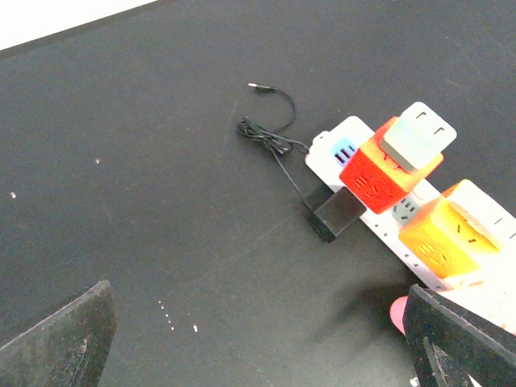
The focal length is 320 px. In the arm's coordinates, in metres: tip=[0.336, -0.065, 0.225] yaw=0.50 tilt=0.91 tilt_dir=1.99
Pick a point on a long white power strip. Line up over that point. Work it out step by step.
Long white power strip: pixel (353, 132)
Where the gripper would land: (237, 335)
Offset right in the picture ≈ 0.108 m
Offset up in the picture ≈ 0.185 m
Picture right, in the arm's axes = (cos(yaw), sin(yaw)) = (cos(0.50), sin(0.50)) = (0.878, 0.479)
Picture up, in the arm's axes = (-sin(yaw), cos(yaw)) = (-0.479, 0.878)
Move = offset right × picture right + offset up × picture up = 0.108 × (0.878, 0.479) + 0.185 × (-0.479, 0.878) = (0.006, 0.214) m
Goal = tip + move = (0.336, -0.065) + (0.006, 0.214) = (0.342, 0.149) m
Distance to move = √(0.006² + 0.214²) = 0.214 m
Lined up to begin with (within 0.02 m)? 0.214 ≥ 0.02, so no
